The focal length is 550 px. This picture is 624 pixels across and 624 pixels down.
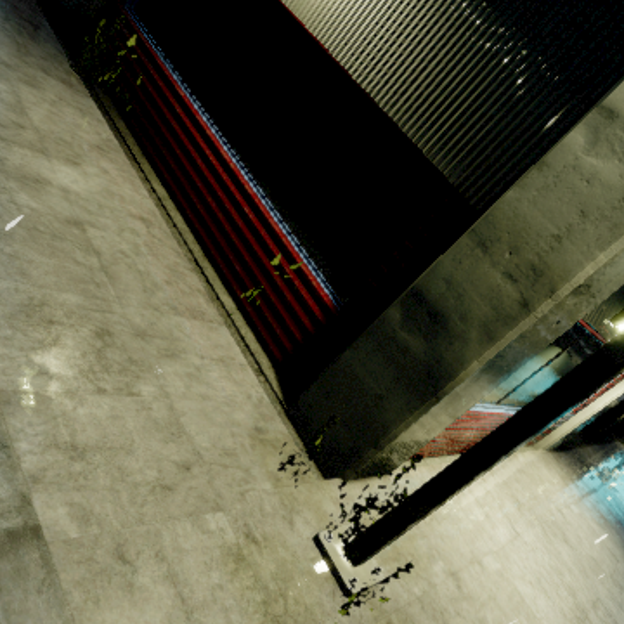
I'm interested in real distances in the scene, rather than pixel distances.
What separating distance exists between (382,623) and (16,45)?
7.68 meters

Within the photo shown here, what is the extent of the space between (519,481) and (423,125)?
6.09 metres

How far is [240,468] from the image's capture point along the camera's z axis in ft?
13.8

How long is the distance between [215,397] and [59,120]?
156 inches

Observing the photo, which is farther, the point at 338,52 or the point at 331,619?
the point at 338,52

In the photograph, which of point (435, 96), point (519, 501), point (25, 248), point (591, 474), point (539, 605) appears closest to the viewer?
point (25, 248)

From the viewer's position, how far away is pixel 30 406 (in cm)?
334

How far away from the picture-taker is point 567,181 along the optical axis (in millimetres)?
4377

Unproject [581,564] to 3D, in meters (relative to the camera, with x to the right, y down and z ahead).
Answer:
(4.18, 3.93, 7.95)

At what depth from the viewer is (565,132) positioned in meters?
4.67

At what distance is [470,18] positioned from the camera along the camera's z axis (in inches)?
212

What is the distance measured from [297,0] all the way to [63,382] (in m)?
5.15

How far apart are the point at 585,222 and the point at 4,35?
276 inches

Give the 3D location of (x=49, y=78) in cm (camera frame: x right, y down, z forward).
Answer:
(-317, -274, 733)

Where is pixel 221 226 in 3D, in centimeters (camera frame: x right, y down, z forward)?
(-107, -96, 689)

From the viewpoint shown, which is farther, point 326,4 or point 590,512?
point 590,512

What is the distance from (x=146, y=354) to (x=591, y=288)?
3.63 metres

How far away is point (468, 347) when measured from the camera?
180 inches

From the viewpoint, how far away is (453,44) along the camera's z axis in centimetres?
545

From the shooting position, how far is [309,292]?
593cm

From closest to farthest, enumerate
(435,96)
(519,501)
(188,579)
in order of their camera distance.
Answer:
1. (188,579)
2. (435,96)
3. (519,501)

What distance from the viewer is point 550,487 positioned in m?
9.75

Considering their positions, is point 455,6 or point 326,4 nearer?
point 455,6
